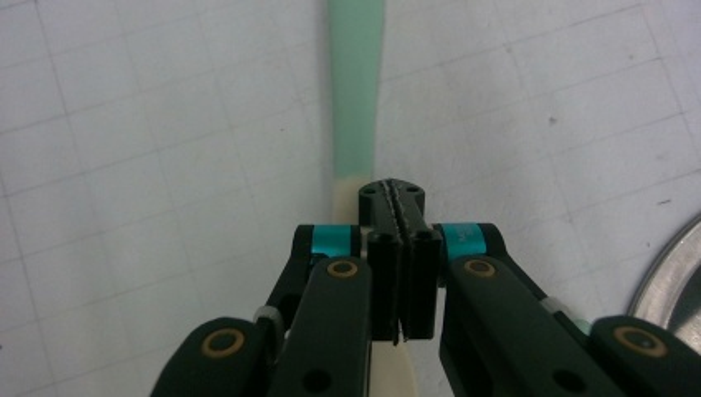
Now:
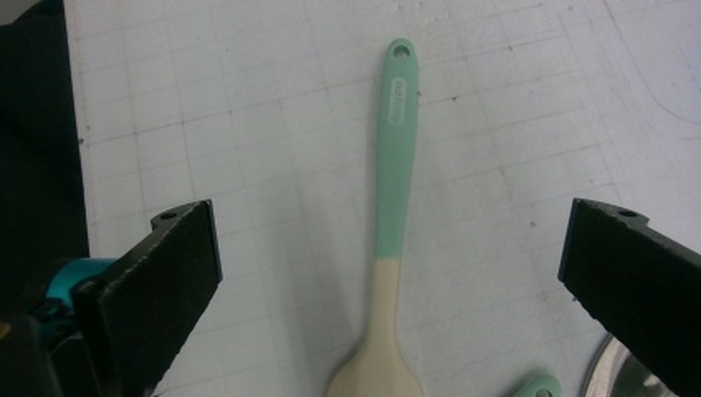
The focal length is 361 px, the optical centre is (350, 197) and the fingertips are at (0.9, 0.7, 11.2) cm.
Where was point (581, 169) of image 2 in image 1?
[617, 41]
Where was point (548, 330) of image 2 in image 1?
[576, 260]
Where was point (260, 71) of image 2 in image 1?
out of view
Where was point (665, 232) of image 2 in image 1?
out of view
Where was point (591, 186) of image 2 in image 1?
[631, 63]
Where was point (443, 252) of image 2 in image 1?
[432, 165]
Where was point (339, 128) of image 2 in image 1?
out of view
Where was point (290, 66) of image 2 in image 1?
out of view
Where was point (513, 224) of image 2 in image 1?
[526, 121]
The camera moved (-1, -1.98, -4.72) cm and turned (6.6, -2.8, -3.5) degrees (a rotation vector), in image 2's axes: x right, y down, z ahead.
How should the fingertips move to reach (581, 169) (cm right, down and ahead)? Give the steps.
Same point in image 1: (617, 41)
Lens distortion: small
Without the rotation = (617, 41) rotated by (-6.6, 2.8, 3.5) degrees = (642, 100)
Disparity in y = 100 − 169 = -69 px
Pixels from centre = 100 − 197 = -97 px
Depth = (focal length × move down − pixels from centre × move ahead) ÷ disparity = (361 × (-1.98) − (-97) × (-4.72)) ÷ (-69) = (-714.78 − 457.84) ÷ (-69) = -1172.62 ÷ (-69) = 17.0 cm
Right of the camera = (x − centre x) × depth ÷ focal length = (581 − 350) × 17.0 ÷ 361 = 10.9 cm
Down from the camera = (y − centre y) × depth ÷ focal length = (169 − 197) × 17.0 ÷ 361 = -1.3 cm
From the fingertips = (right, down, depth) − fingertips = (10.9, -1.3, 17.0) − (0.9, 0.7, 11.2) = (10.0, -2.0, 5.8) cm
Would closing now pinch that exact spot? no
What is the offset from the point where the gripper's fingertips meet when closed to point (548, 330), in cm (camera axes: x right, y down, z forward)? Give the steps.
Same point in image 1: (576, 260)
Lens distortion: small
Without the rotation = (576, 260) rotated by (-6.6, 2.8, 3.5) degrees = (603, 322)
Disparity in x = 603 − 548 = 55 px
Pixels from centre = 603 − 350 = 253 px
Depth = (focal length × move right − pixels from centre × move ahead) ÷ disparity = (361 × (-1) − 253 × (-4.72)) ÷ 55 = (-361 − (-1194.16)) ÷ 55 = 833.16 ÷ 55 = 15.1 cm
Right of the camera = (x − centre x) × depth ÷ focal length = (548 − 350) × 15.1 ÷ 361 = 8.3 cm
Down from the camera = (y − centre y) × depth ÷ focal length = (330 − 197) × 15.1 ÷ 361 = 5.6 cm
From the fingertips = (right, down, depth) − fingertips = (8.3, 5.6, 15.1) − (0.9, 0.7, 11.2) = (7.4, 4.9, 3.9) cm
Would closing now pinch that exact spot? no
